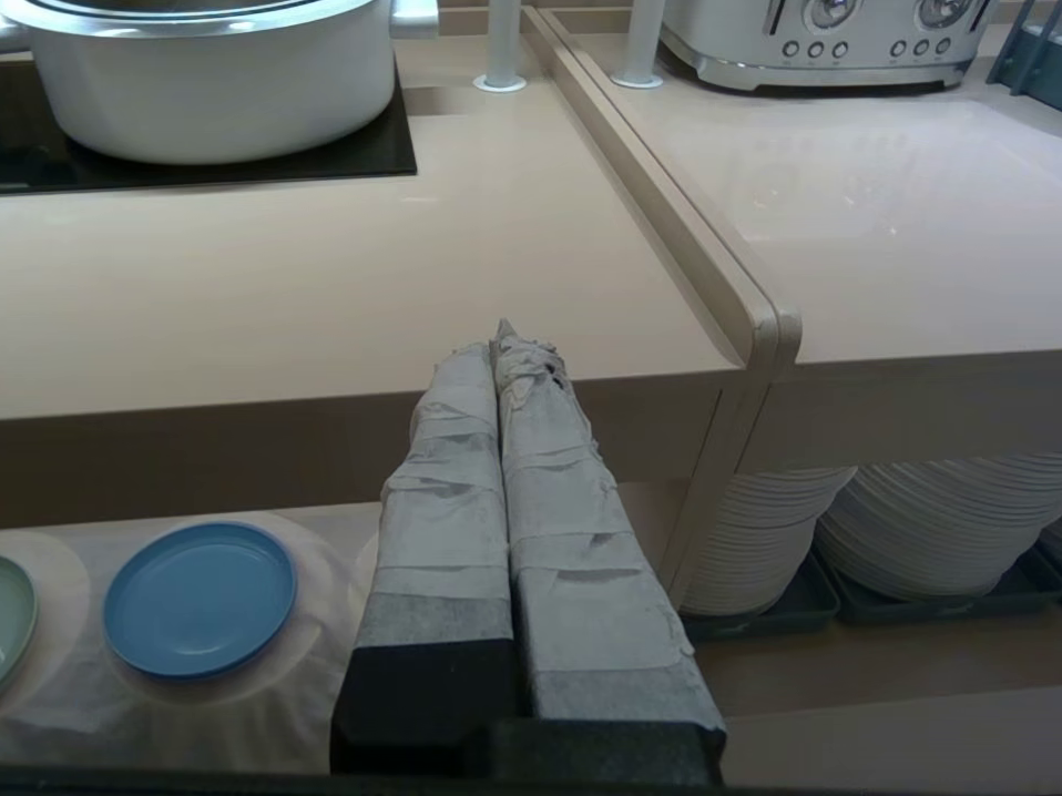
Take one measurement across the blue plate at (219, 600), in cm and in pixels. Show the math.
Actual span ≈ 19.2 cm
Edge pixels: (105, 600), (294, 600)
Span in pixels = 294 − 105 = 189 px
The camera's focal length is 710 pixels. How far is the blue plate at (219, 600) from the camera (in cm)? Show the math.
Distance = focal length × actual span / span in pixels = 710 × 19.2 / 189 = 72.1 cm
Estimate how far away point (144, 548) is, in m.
0.767
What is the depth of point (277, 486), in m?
0.414
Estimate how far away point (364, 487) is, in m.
0.412
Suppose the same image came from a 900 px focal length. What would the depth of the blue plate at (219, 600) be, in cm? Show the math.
Distance = focal length × actual span / span in pixels = 900 × 19.2 / 189 = 91.4 cm
